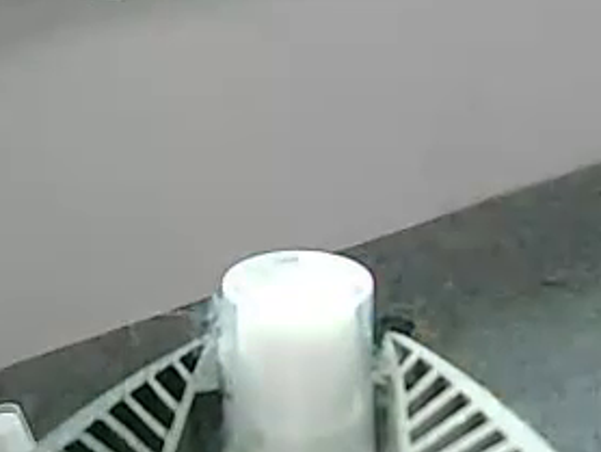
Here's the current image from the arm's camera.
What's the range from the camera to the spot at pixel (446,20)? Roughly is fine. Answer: around 60 cm
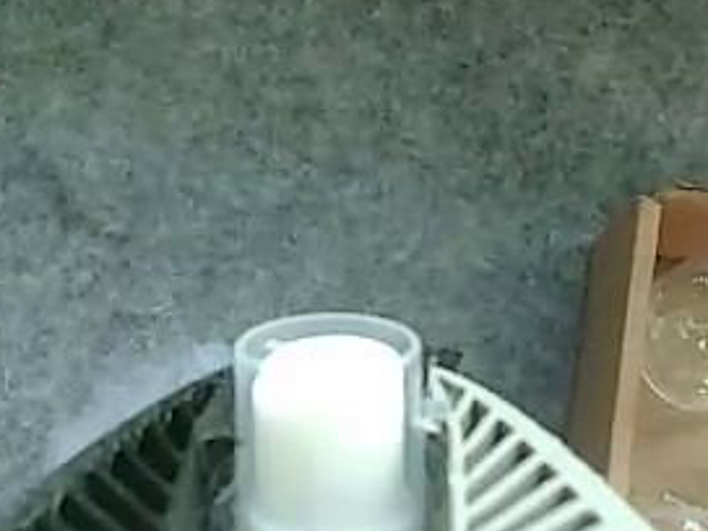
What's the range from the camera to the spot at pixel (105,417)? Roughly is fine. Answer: around 29 cm
